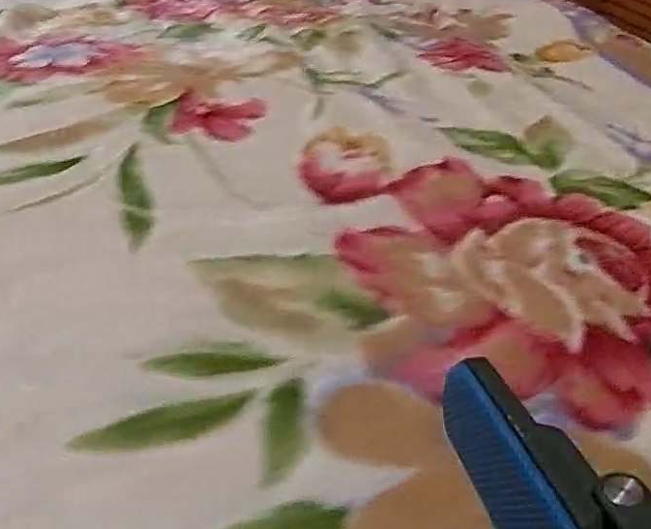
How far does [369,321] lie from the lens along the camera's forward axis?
1.005 feet

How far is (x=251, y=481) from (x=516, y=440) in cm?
14.8

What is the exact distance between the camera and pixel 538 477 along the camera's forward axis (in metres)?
0.08

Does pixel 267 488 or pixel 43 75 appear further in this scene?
pixel 43 75

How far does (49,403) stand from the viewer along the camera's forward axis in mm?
229

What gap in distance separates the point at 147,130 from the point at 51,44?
0.30 metres

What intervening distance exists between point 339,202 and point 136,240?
5.45 inches

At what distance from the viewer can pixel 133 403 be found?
239 millimetres

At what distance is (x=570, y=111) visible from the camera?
0.61 meters

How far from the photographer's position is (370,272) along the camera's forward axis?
34.2cm

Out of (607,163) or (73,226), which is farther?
(607,163)

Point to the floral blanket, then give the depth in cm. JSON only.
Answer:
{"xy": [129, 175], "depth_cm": 39.7}

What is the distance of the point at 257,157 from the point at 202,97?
5.21 inches

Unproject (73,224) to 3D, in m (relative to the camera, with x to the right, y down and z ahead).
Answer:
(-0.152, -0.023, 0.340)

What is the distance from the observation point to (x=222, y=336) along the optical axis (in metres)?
0.28

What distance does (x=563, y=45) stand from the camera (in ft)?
2.57

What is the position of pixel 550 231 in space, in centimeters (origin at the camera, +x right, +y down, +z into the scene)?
(16.0, -2.0, 40.2)

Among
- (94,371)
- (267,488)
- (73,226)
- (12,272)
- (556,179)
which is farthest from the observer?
(556,179)
